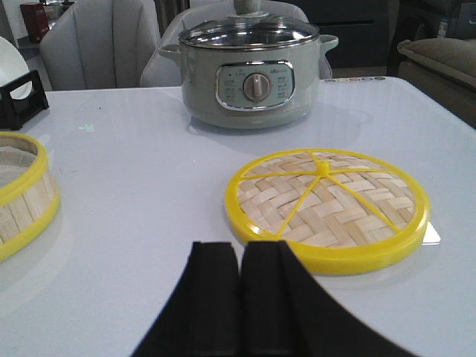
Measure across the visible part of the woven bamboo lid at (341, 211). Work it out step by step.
Physical size ≈ 20.4 cm
Edge pixels: (227, 211), (428, 211)
Size in the image = 428 - 227 = 201 px
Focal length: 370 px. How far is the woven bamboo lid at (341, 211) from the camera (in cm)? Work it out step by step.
Depth = focal length · physical size / size in the image = 370 · 20.4 / 201 = 37.6 cm
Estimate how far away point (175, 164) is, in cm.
52.8
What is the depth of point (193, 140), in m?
0.597
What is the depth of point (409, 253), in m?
0.350
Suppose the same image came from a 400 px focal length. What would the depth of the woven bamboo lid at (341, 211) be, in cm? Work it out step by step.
Depth = focal length · physical size / size in the image = 400 · 20.4 / 201 = 40.6 cm
